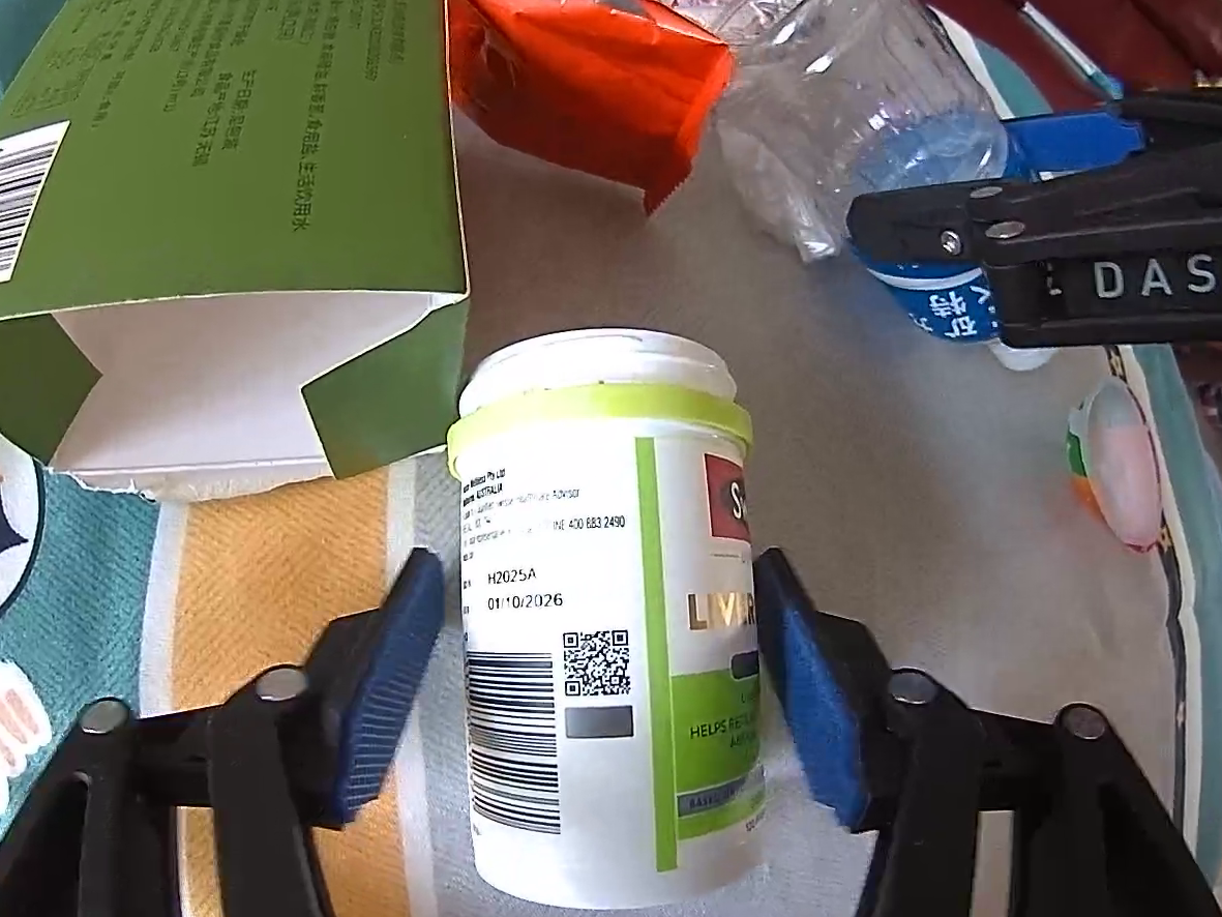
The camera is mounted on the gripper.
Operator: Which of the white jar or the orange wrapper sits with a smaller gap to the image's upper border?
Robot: The orange wrapper.
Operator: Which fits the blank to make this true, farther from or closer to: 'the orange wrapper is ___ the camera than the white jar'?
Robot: Farther from.
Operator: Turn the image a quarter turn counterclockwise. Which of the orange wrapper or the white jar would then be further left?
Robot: The orange wrapper.
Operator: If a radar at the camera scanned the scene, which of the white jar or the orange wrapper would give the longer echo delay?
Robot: The orange wrapper.
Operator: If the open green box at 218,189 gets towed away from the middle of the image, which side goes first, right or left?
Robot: Left.
